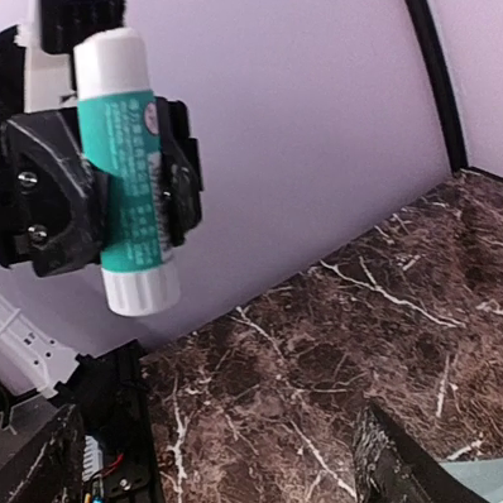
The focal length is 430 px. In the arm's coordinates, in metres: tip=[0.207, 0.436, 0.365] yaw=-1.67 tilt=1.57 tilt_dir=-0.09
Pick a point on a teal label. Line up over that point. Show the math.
Teal label: at (120, 138)
Spot straight below the gripper: below the picture
Gap right in the picture ≈ -0.004 m
Gap up in the picture ≈ 0.052 m
Picture right, in the arm's axes = (cos(yaw), sin(yaw)) = (cos(-1.67), sin(-1.67)) = (-0.099, -0.995)
Picture up, in the arm's axes = (-sin(yaw), cos(yaw)) = (0.995, -0.099)
Move = gap right · picture right + gap up · picture up = -0.004 · (-0.099, -0.995) + 0.052 · (0.995, -0.099) = (0.052, -0.001) m
New position = tip + move = (0.207, 0.436) + (0.052, -0.001) = (0.259, 0.435) m
Length of the move = √(0.052² + (-0.001)²) = 0.052 m
Lined up already (within 0.02 m)? 0.052 ≥ 0.02, so no
